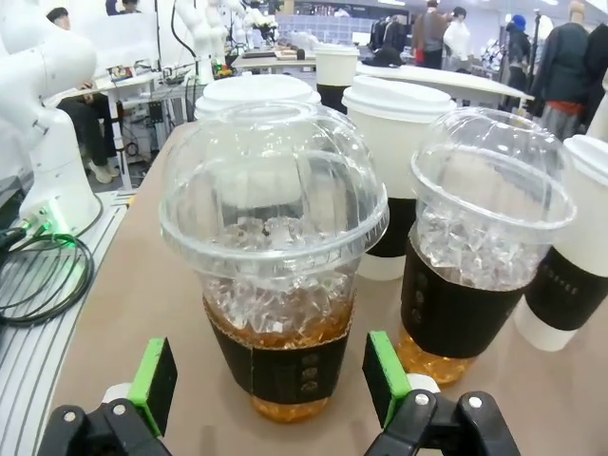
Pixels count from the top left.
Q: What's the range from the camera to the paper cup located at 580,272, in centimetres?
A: About 18.4 centimetres from the camera.
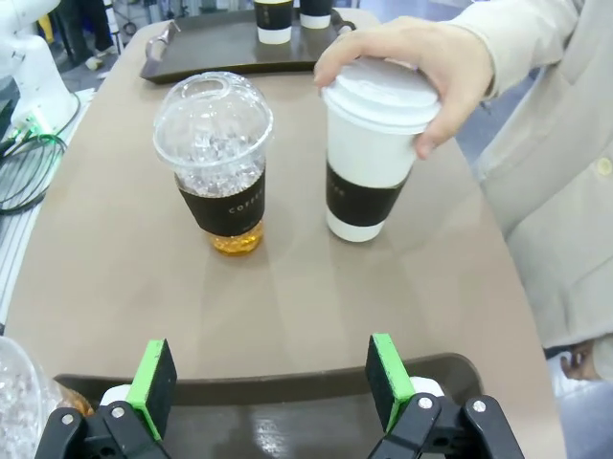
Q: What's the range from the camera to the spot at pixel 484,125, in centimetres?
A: About 191.8 centimetres from the camera.
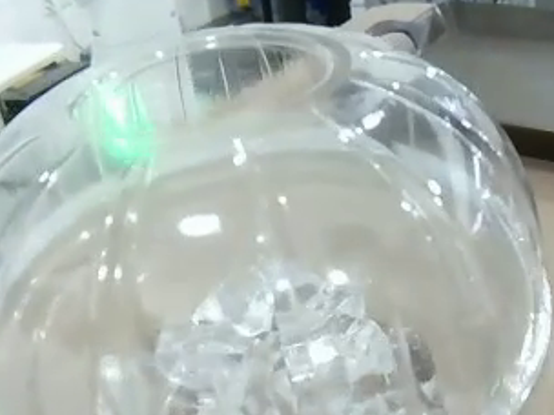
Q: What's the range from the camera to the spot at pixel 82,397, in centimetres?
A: About 8.0 centimetres from the camera.
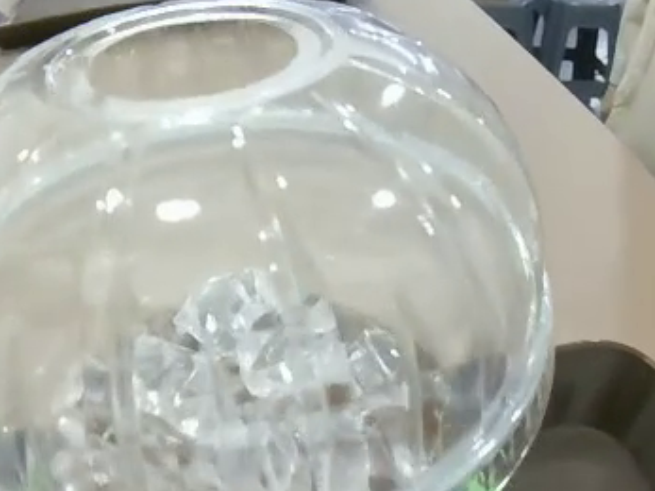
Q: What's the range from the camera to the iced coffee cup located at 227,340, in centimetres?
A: About 8.3 centimetres from the camera.
